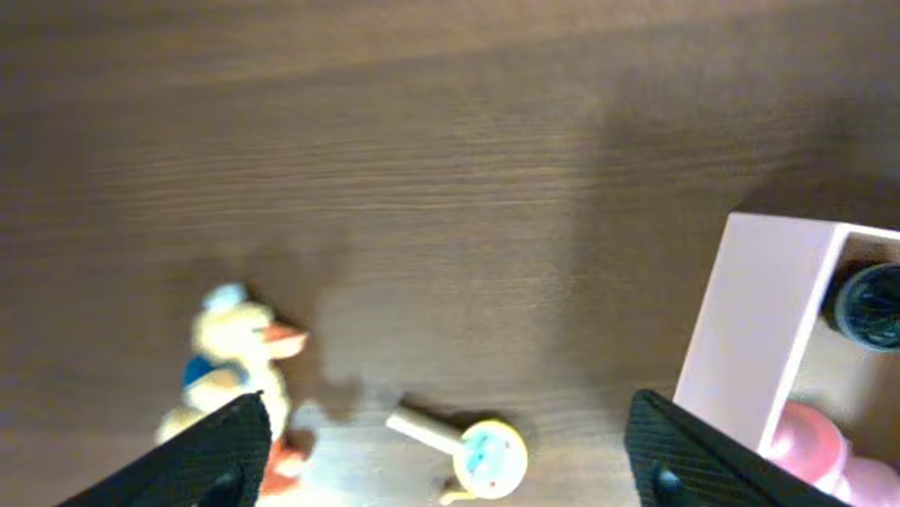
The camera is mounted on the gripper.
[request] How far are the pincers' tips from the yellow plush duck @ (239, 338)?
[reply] 0.264 meters
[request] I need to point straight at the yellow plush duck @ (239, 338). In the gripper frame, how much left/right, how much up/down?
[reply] left: 0.146 meters, down: 0.118 meters
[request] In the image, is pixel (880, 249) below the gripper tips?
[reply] no
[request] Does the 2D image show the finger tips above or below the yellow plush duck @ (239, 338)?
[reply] below
